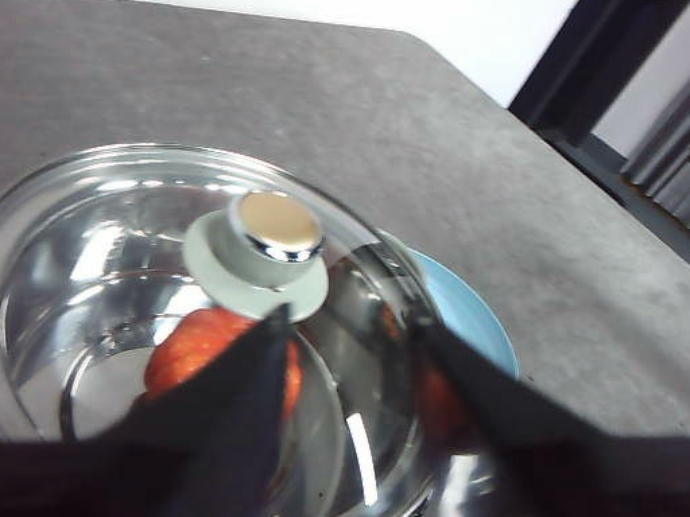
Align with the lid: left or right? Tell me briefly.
Left!

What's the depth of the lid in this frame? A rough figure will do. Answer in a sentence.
It's roughly 35 cm from the lens.

